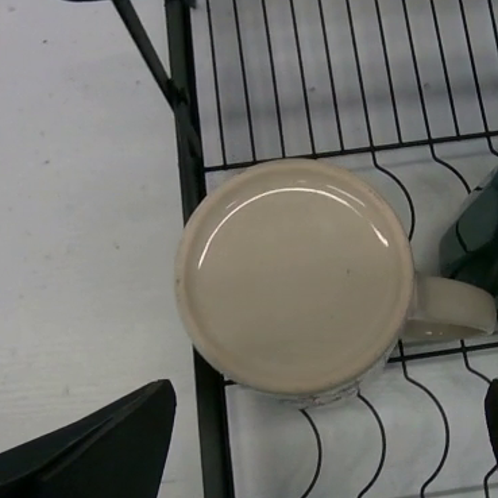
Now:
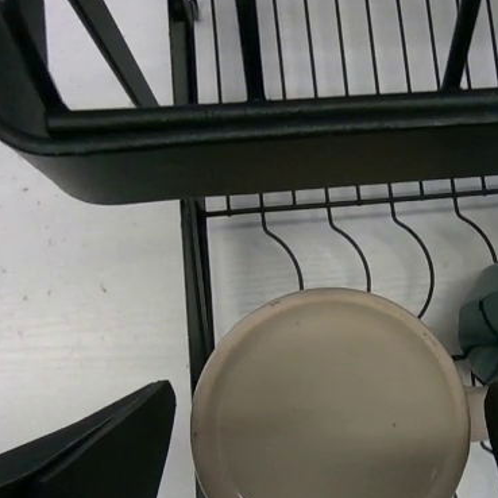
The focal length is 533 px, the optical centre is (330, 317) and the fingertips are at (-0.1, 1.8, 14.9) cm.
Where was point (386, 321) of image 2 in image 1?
[340, 189]
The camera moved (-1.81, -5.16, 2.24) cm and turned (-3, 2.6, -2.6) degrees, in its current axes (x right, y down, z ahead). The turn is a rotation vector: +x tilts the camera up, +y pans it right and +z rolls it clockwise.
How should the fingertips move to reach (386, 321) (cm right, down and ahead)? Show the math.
Same point in image 1: (340, 189)
Lens distortion: small
Without the rotation = (340, 189) rotated by (3, -2.6, 2.6) degrees = (322, 159)
Shift in y = 159 - 321 = -162 px
Pixels from centre = 159 - 317 = -158 px
Depth = (focal length × move down - pixels from centre × move ahead) / shift = (533 × (-5.16) - (-158) × 2.24) / (-162) = (-2750.28 - (-353.92)) / (-162) = -2396.36 / (-162) = 14.8 cm
Right of the camera = (x - centre x) × depth / focal length = (386 - 330) × 14.8 / 533 = 1.6 cm
Down from the camera = (y - centre y) × depth / focal length = (321 - 317) × 14.8 / 533 = 0.1 cm
From the fingertips = (right, down, depth) - fingertips = (1.6, 0.1, 14.8) - (-0.1, 1.8, 14.9) = (1.7, -1.7, -0.1) cm
Would the fingertips close on that exact spot? maybe
